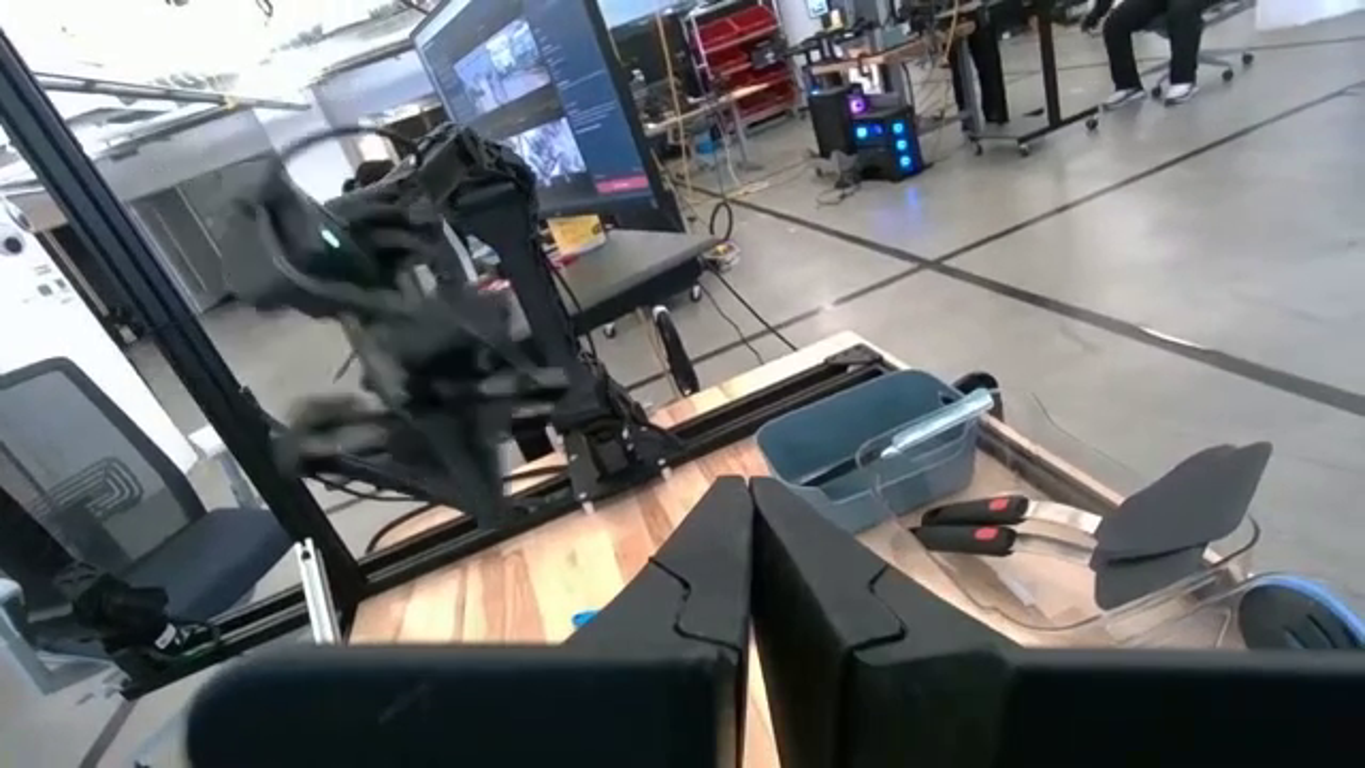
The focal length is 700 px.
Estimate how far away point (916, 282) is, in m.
3.377
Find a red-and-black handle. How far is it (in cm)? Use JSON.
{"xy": [969, 540], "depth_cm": 56.2}
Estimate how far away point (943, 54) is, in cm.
496.1
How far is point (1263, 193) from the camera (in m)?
2.974
